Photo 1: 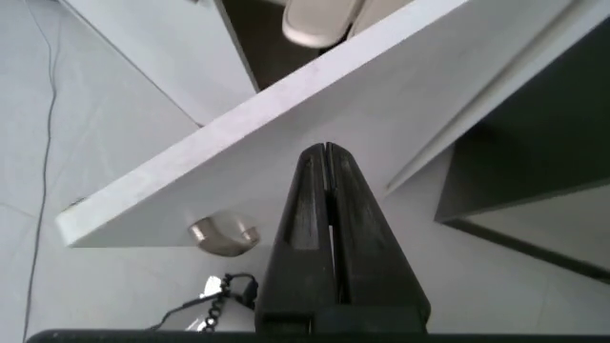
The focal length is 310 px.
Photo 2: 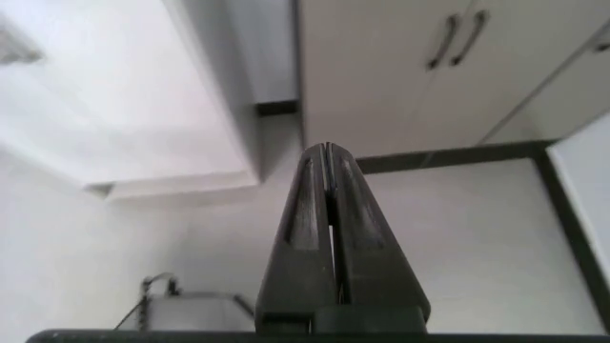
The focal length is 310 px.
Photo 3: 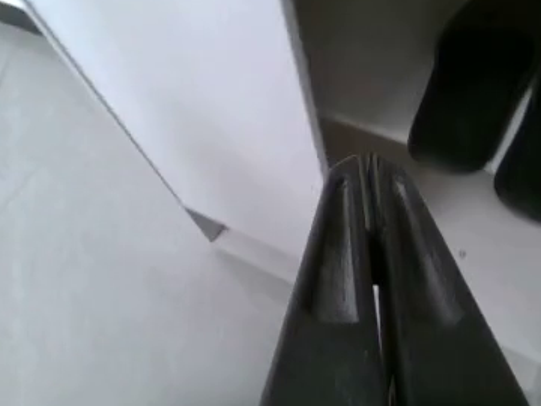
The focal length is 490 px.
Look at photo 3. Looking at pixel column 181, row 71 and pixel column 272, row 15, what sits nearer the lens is pixel column 272, row 15.
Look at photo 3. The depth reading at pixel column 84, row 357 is 0.913 m.
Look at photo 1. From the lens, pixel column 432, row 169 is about 1.019 m away.
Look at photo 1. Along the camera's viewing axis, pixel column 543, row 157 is 0.508 m out.
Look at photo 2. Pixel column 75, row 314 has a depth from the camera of 1.063 m.
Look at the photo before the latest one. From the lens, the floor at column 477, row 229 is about 1.183 m away.
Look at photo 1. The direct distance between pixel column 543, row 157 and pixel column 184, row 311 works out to 1.019 m.
